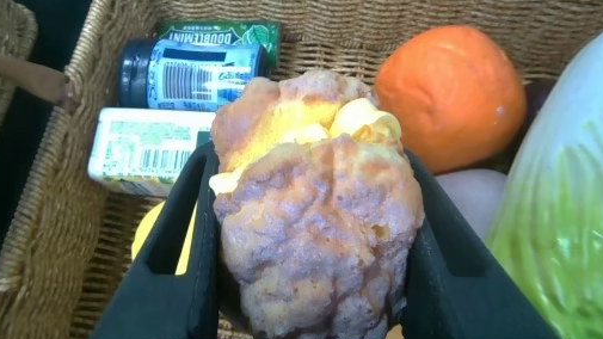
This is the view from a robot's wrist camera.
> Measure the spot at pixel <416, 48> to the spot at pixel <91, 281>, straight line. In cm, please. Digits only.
21.7
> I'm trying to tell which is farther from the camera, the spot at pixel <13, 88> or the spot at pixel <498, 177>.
spot at pixel <13, 88>
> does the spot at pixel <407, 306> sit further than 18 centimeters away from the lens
no
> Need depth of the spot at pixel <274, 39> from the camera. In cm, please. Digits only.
23.7
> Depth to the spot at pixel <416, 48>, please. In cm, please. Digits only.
19.4
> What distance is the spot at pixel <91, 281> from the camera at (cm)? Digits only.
21.4
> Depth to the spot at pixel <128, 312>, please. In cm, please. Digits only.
6.7
